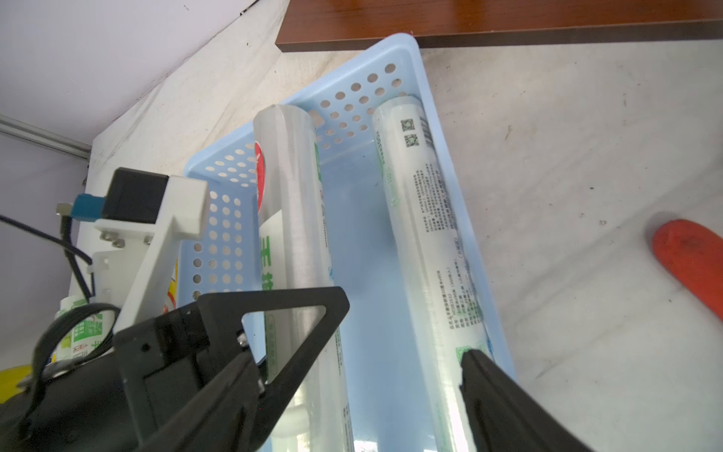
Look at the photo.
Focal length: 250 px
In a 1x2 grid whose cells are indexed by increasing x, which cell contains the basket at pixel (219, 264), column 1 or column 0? column 0
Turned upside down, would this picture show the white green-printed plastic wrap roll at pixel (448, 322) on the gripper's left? yes
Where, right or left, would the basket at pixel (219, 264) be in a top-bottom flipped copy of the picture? left
